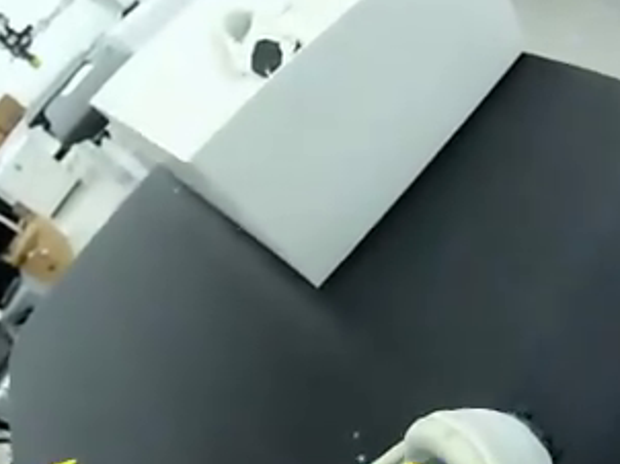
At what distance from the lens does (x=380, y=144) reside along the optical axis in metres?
0.29

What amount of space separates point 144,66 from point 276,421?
0.47m

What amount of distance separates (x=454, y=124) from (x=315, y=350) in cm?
20.8

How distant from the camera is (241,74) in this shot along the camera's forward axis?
0.56m

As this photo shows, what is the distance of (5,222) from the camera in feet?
11.30

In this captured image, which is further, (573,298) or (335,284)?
(335,284)

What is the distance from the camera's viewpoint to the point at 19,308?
6.082 ft

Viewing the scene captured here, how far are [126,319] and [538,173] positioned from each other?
40.2 centimetres

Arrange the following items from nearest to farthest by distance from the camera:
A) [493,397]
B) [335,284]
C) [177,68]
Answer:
[493,397] < [335,284] < [177,68]

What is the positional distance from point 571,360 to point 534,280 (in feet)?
0.18

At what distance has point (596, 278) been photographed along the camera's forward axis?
216 millimetres

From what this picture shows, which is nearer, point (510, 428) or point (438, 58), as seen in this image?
point (510, 428)

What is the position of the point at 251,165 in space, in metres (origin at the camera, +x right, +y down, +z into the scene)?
(-0.031, -0.037, 0.237)

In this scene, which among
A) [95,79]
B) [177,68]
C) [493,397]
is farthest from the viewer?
[95,79]

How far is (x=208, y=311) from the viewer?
1.173 feet

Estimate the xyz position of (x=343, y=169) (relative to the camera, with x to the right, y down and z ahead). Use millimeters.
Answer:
(22, -41, 280)

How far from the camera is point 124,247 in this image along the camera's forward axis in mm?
511

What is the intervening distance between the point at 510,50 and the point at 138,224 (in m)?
0.47

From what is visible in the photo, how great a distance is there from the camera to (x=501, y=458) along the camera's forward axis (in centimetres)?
9.9

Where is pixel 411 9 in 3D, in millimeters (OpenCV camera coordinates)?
(71, -150, 259)

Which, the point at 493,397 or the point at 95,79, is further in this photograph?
the point at 95,79

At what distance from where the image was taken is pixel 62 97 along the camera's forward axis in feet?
5.98

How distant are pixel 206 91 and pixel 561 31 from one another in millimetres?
1691
